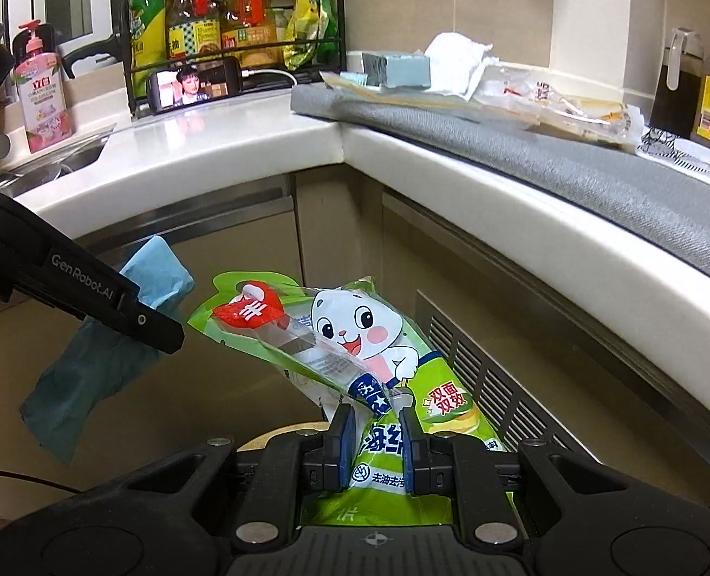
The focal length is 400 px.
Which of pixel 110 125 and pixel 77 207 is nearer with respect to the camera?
pixel 77 207

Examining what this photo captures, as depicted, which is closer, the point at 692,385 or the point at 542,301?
the point at 692,385

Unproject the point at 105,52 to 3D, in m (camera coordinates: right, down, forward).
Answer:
(-0.559, -0.535, 0.661)

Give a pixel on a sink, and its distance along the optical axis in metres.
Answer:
[51, 164], 0.486 metres

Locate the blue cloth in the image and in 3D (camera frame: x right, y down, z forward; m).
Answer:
(93, 353), at (-0.126, 0.029, 0.164)

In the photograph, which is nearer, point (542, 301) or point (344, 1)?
point (542, 301)

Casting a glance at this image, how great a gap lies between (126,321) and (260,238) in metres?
0.242

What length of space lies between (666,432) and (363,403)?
171 millimetres

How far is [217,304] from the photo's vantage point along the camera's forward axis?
171mm

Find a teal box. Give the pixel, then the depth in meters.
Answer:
[394,69], 0.319 meters

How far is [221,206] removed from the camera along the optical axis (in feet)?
1.148

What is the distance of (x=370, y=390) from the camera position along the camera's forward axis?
136 millimetres

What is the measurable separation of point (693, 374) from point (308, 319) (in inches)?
6.72

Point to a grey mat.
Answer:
(544,148)

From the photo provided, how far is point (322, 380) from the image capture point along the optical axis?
142mm

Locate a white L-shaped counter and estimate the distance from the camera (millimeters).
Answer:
[252,142], 331 millimeters

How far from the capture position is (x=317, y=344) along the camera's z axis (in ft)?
0.512

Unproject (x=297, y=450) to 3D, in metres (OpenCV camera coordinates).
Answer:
(-0.013, 0.036, 0.084)

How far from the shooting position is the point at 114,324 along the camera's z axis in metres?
0.149

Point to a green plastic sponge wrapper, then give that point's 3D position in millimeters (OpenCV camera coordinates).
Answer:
[359,349], at (2, 25, 167)

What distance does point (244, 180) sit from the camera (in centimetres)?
34.1

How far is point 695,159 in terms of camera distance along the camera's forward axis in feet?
0.948

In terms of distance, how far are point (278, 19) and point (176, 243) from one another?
58.1 centimetres
